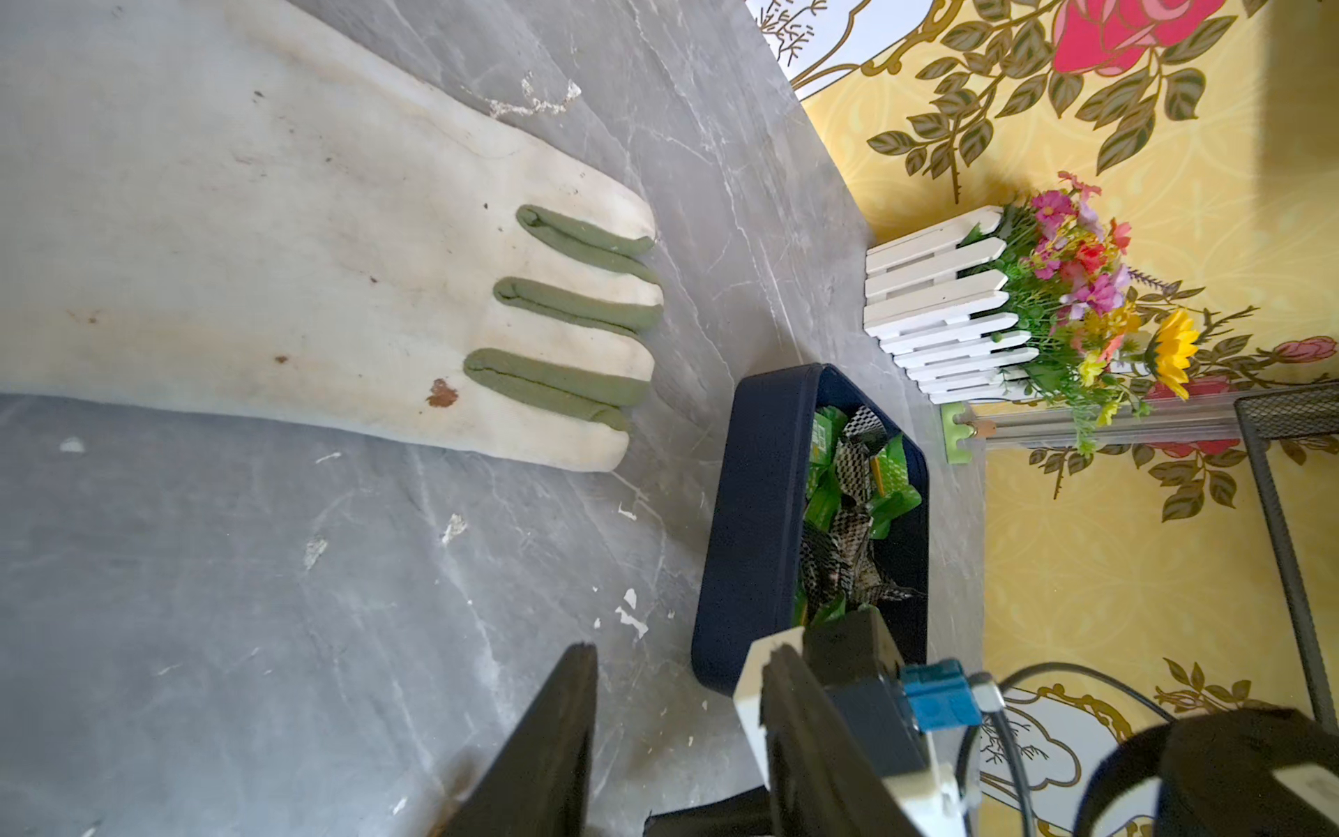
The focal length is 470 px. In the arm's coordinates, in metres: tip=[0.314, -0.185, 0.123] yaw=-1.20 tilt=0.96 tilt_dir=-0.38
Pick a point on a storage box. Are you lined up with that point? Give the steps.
Storage box: pixel (752, 506)
Going straight down, the gripper lands at: (456, 587)
Gap right in the image ~ 0.152 m
Gap up in the image ~ 0.027 m
Image right, in the arm's axes = (cos(yaw), sin(yaw)) = (cos(-1.20), sin(-1.20)) = (0.362, -0.932)
Image up, in the arm's axes = (-sin(yaw), cos(yaw)) = (0.932, 0.362)
Move = gap right * image right + gap up * image up = 0.152 * (0.362, -0.932) + 0.027 * (0.932, 0.362) = (0.080, -0.132) m
Goal = tip + move = (0.314, -0.185) + (0.080, -0.132) = (0.394, -0.317) m
Length of the move = sqrt(0.080**2 + (-0.132)**2) = 0.154 m
Lined up (within 0.02 m)? 0.154 >= 0.02, so no
